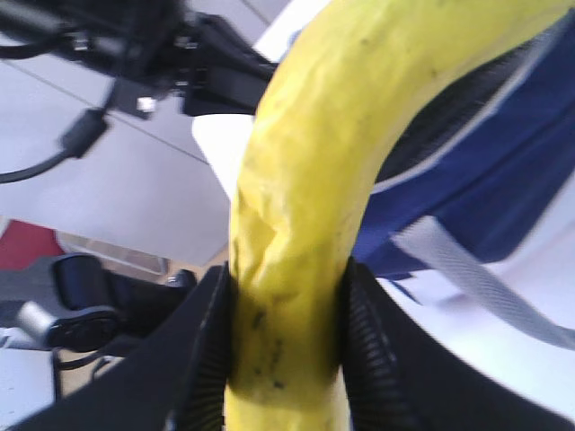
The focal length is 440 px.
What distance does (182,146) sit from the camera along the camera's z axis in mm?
1298

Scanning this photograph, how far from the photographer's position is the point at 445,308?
0.402m

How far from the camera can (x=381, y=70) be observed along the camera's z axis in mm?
90

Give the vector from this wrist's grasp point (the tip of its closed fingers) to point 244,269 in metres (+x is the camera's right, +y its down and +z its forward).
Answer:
(-0.009, -0.009, -0.021)

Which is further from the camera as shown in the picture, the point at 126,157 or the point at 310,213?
the point at 126,157

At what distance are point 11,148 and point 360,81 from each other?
3.999ft

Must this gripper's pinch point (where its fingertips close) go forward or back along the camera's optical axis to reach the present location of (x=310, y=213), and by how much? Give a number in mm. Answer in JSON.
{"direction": "back", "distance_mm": 26}

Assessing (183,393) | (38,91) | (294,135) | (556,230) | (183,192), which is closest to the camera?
(183,393)

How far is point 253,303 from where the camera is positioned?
100 mm

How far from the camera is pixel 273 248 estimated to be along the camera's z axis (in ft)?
0.320

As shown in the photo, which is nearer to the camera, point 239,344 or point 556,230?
point 239,344

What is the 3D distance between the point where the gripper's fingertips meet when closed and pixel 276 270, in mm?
26

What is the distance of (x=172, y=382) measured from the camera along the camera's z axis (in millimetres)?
68

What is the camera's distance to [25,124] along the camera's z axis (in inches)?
41.85

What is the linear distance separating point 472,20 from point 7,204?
54.15 inches

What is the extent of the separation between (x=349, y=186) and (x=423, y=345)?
0.035 metres

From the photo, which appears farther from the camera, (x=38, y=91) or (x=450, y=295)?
(x=38, y=91)

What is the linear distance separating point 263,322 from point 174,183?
132.7cm

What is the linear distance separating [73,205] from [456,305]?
46.41 inches

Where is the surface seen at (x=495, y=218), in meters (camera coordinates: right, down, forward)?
(0.126, 0.012, 0.272)

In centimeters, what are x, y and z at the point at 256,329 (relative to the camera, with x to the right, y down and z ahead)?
(-0.8, 3.0, 10.1)

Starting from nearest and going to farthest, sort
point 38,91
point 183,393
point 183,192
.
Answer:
point 183,393
point 38,91
point 183,192

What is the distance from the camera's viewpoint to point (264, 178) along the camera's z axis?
96mm

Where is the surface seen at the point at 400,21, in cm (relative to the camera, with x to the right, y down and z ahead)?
(2.2, -3.5, 8.8)

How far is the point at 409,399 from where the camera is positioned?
62 mm

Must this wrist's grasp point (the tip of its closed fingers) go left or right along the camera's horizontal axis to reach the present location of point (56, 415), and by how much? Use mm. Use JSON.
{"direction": "left", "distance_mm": 30}
